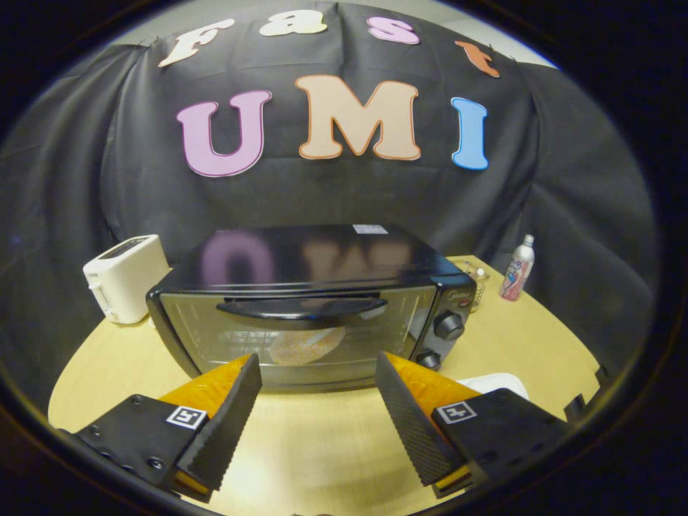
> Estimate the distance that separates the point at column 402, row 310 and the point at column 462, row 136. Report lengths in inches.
Around 27 in, point to point.
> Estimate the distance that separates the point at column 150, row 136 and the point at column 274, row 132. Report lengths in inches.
Around 17 in, point to point.
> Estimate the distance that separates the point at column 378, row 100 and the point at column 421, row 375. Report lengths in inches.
Around 28 in, point to point.
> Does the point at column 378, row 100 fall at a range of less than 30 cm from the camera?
no
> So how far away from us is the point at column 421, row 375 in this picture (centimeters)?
Estimated at 11 cm.
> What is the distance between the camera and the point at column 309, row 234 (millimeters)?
Close to 330 mm.
